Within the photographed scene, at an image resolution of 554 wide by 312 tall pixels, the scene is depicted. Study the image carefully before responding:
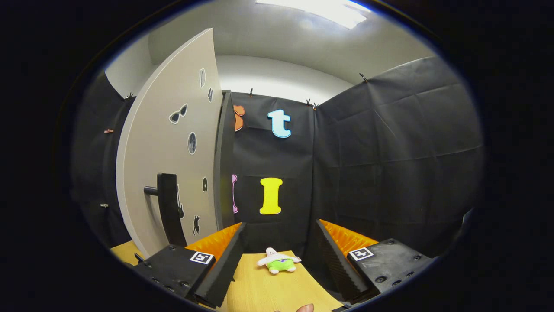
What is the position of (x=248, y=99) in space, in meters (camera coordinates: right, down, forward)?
(-0.240, -0.554, 1.007)

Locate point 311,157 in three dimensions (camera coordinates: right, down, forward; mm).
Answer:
(288, -21, 1149)

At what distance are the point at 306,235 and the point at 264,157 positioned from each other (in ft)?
2.788

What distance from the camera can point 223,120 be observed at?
417mm

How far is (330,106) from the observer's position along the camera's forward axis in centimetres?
98.0

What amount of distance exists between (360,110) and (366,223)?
74.1 cm

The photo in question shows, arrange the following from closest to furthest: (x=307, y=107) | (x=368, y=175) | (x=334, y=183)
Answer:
(x=368, y=175)
(x=334, y=183)
(x=307, y=107)

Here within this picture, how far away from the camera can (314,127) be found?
1.191 meters

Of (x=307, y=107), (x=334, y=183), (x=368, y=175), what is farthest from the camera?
(x=307, y=107)

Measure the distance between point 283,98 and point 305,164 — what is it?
0.724 m

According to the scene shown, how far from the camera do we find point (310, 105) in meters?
1.241

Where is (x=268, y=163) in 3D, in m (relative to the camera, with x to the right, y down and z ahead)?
(-0.066, 0.036, 1.024)

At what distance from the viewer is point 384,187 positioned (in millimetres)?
514

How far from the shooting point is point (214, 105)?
0.350 m

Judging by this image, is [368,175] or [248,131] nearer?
[368,175]

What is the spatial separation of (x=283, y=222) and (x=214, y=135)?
3.055 feet

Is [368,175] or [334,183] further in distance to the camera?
[334,183]

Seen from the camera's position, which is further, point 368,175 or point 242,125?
point 242,125

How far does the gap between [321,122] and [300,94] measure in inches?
17.96

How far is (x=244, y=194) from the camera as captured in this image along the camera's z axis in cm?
92.7

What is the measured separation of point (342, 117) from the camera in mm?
854

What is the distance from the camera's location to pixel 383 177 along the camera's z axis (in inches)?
20.81

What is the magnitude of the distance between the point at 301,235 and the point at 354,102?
124.4cm
